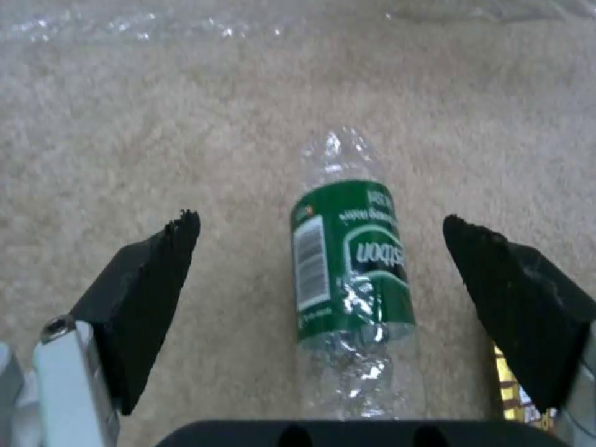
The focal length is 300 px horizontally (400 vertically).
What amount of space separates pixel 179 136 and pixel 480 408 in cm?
24.8

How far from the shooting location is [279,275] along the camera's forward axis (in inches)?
7.77

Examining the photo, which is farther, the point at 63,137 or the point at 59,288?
the point at 63,137

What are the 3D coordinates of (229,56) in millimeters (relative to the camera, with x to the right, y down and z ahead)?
(-65, -120, 283)

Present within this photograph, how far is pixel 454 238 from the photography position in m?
0.12

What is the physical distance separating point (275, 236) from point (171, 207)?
0.08 meters

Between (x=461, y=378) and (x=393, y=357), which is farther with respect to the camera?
(x=461, y=378)

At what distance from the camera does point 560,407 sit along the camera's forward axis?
0.248ft

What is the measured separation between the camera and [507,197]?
23.6 cm

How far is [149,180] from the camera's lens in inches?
8.70

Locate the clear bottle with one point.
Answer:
[351,282]

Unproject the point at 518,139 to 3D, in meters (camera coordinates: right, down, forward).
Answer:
(0.194, -0.057, 0.263)

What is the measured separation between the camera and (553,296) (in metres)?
0.08

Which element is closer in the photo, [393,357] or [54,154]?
[393,357]

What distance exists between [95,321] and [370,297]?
0.339 ft

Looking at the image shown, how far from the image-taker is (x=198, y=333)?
0.18 m

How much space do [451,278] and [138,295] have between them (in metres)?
0.19

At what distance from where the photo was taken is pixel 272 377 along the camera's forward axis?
0.563 ft
